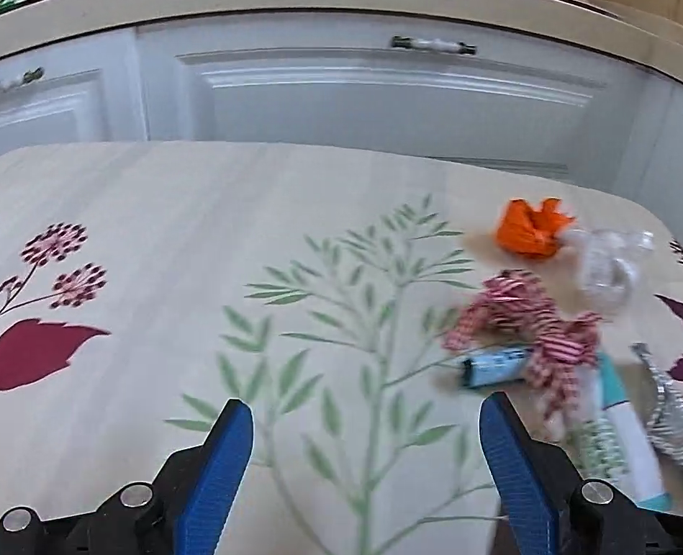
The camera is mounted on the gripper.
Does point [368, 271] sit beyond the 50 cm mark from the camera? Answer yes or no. no
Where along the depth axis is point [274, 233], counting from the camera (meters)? 0.287
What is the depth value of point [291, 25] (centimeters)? 49.2
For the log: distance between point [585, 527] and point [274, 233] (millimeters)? 252
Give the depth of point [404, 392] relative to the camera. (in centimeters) 19.1
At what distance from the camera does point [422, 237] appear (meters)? 0.290
